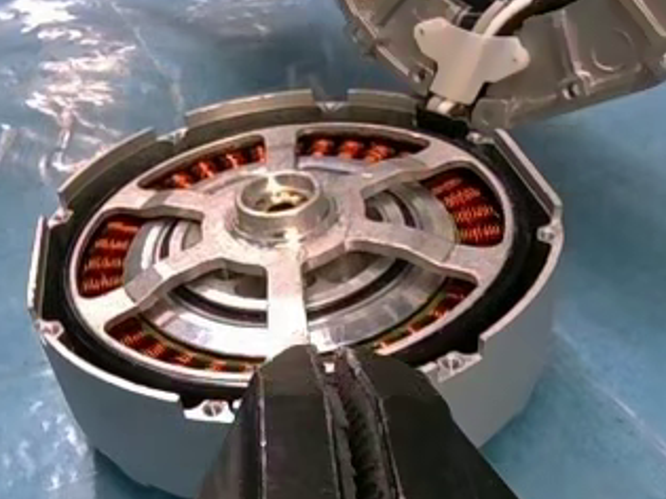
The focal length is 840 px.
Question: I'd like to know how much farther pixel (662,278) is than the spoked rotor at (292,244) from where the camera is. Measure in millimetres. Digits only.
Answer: 40

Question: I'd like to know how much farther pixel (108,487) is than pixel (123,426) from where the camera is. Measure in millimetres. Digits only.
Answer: 20

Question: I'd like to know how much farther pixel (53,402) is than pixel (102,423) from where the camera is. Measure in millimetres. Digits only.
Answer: 33

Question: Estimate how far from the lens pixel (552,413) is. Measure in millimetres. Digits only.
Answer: 155

